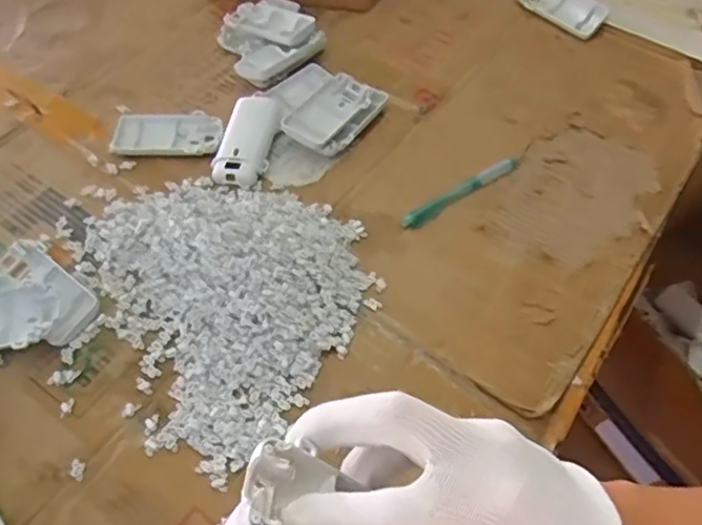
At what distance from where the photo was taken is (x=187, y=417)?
448 millimetres

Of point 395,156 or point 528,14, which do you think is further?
point 528,14

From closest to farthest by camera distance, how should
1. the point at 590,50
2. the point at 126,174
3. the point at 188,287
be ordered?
the point at 188,287, the point at 126,174, the point at 590,50

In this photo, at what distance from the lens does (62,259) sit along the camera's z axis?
0.514m

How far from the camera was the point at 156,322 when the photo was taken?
484 mm

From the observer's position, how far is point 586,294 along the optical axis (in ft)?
1.689

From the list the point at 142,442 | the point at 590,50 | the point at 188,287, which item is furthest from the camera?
the point at 590,50

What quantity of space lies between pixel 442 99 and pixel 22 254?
39.3cm

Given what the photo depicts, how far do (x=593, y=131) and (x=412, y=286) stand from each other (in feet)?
0.819

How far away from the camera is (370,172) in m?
0.582

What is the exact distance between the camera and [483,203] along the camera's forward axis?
55.8cm

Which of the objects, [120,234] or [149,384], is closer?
[149,384]

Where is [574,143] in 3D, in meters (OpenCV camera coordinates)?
(0.206, -0.110, 0.601)

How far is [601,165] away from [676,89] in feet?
0.456

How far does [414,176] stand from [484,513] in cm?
37.4

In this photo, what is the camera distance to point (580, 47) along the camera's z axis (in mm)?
679

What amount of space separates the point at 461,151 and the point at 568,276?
155 mm

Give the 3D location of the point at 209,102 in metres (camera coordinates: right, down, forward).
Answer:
(-0.136, -0.154, 0.626)

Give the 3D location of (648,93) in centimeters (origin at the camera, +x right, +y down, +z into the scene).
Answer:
(29.5, -16.7, 64.5)

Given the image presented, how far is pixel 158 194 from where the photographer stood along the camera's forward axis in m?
0.552

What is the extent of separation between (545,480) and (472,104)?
1.404ft

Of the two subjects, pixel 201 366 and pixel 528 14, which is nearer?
pixel 201 366

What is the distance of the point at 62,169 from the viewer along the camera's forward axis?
0.568 m
